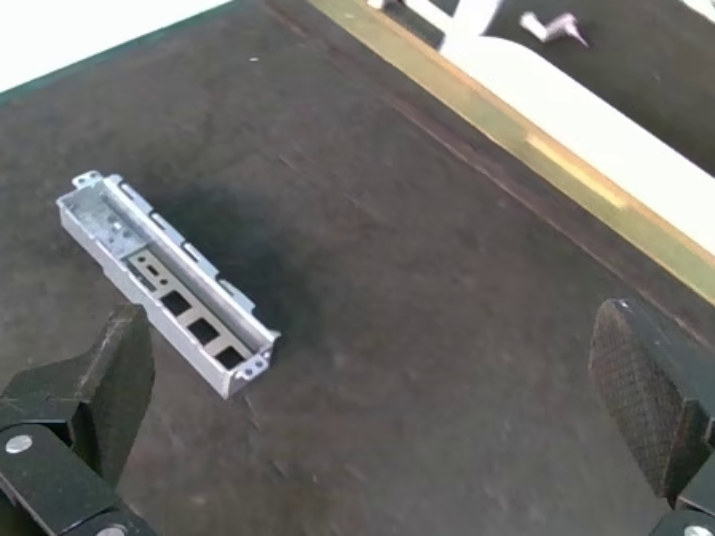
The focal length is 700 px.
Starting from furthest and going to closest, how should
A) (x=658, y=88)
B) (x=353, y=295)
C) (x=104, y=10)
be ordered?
(x=658, y=88) → (x=104, y=10) → (x=353, y=295)

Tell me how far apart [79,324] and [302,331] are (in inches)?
4.22

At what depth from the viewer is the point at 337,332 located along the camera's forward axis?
0.358m

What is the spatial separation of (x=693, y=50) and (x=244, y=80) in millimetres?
1381

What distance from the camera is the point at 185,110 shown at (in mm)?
417

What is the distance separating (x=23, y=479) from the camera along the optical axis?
0.095 m

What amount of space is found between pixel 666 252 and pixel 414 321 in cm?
18.9

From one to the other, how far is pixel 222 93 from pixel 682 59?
134.8 centimetres

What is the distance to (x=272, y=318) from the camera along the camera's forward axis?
13.81 inches

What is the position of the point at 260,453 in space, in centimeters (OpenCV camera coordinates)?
(-4.4, 8.4, 31.0)

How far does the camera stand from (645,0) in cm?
157.1

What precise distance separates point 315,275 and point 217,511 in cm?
13.6

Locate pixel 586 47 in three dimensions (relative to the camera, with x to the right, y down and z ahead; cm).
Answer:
(45.3, -43.9, 140.9)

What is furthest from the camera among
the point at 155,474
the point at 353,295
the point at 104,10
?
the point at 104,10

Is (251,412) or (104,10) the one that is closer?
(251,412)

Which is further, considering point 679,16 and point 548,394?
point 679,16

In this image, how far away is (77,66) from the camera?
41.4 cm

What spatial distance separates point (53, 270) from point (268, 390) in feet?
0.390

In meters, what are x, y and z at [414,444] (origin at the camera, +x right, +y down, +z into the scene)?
(0.027, 0.086, 0.335)

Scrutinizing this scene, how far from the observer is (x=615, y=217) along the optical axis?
461 mm

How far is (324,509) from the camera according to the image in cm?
30.5

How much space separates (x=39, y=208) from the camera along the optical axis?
34.7 cm
